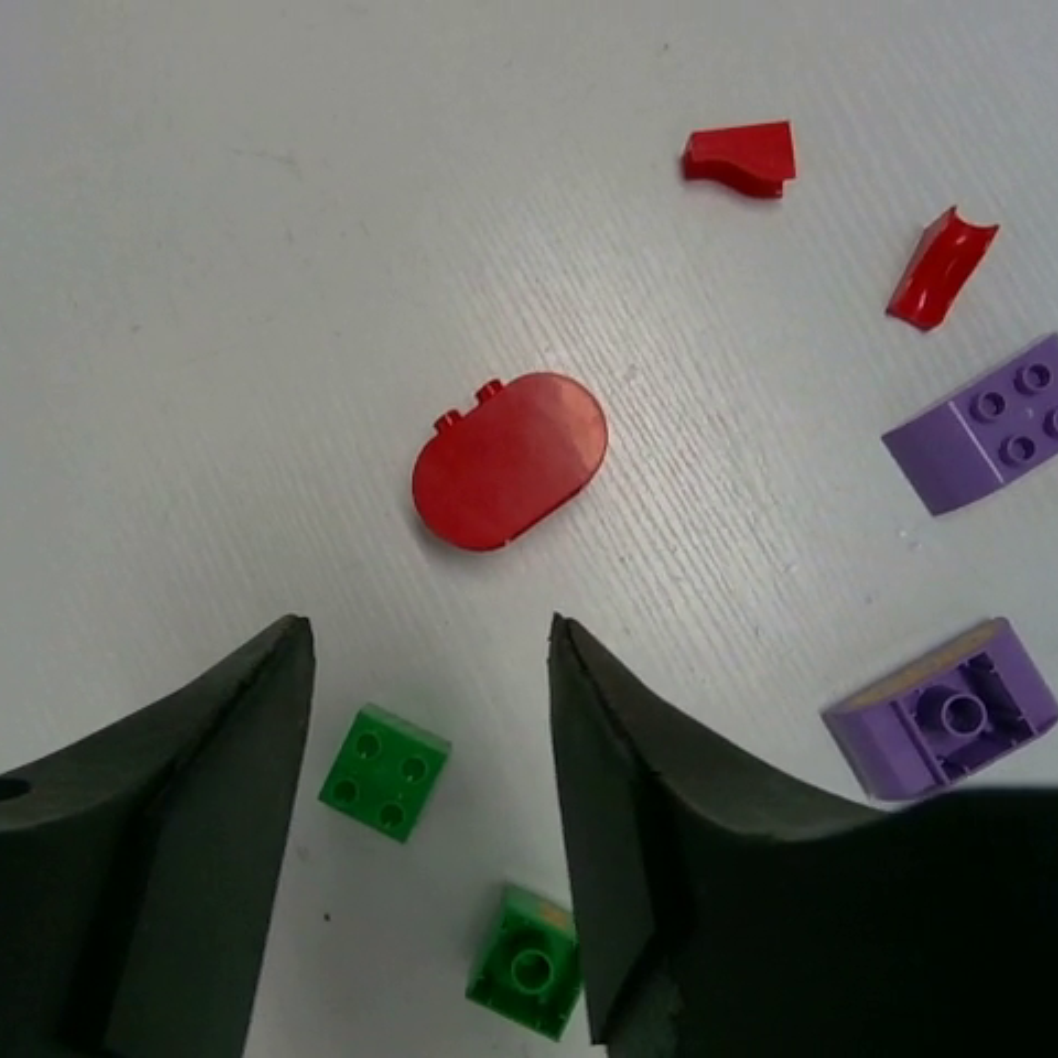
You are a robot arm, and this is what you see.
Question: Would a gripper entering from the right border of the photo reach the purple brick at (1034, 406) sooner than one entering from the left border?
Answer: Yes.

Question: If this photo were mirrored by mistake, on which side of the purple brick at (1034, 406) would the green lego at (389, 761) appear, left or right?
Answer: Right.

